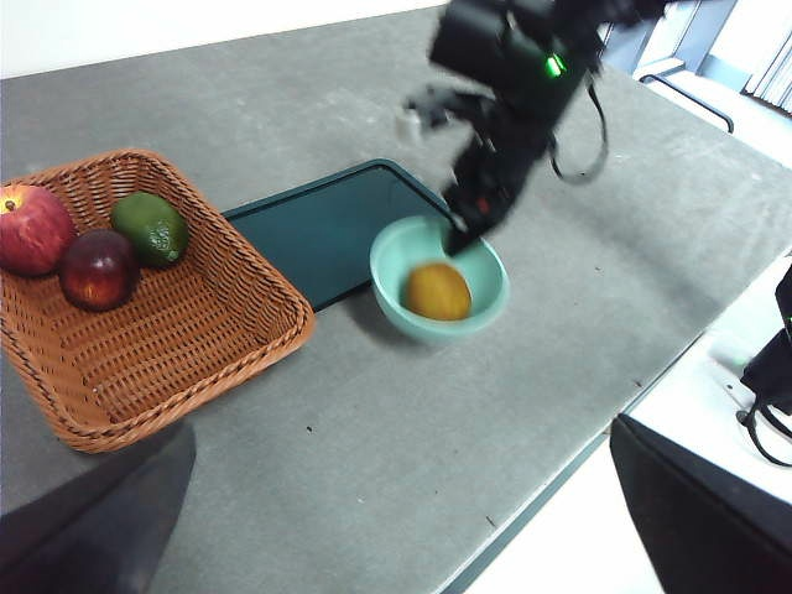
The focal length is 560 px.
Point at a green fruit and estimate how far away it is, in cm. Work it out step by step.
Pixel: (144, 217)
Edge pixels: (127, 196), (177, 259)
Span in pixels = sqrt((177 - 127)^2 + (259 - 196)^2) = 80 px
Real span ≈ 7.2 cm
Distance from the camera = focal length * real span / span in pixels = 560 * 7.2 / 80 = 50.4 cm
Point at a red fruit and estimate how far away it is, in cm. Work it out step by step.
Pixel: (37, 228)
Edge pixels: (38, 187), (38, 275)
Span in pixels = 275 - 187 = 88 px
Real span ≈ 7.4 cm
Distance from the camera = focal length * real span / span in pixels = 560 * 7.4 / 88 = 47.1 cm
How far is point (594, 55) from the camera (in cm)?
40.2
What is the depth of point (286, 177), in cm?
67.5
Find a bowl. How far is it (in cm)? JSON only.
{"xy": [408, 244], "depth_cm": 53.5}
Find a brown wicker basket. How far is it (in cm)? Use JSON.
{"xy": [111, 376], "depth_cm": 44.7}
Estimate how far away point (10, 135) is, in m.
0.64
